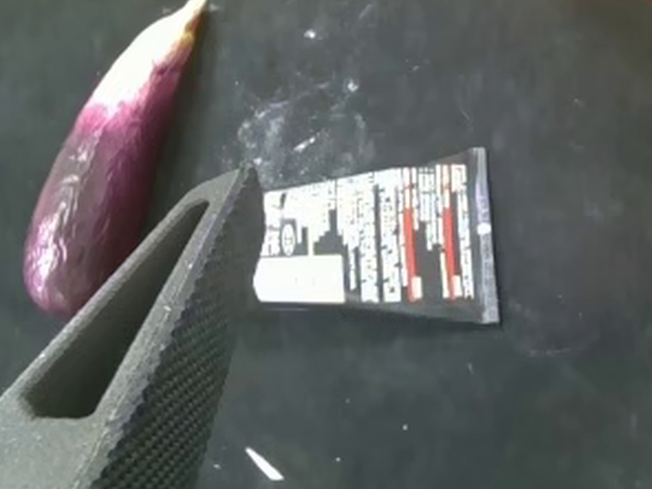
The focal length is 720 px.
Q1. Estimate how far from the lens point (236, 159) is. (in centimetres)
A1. 37.1 cm

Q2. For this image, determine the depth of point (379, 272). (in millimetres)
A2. 298 mm

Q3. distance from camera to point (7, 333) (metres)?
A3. 0.419 m

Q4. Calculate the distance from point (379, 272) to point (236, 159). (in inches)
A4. 4.4 in

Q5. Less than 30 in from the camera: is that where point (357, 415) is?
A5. yes

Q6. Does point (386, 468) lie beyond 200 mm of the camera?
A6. yes

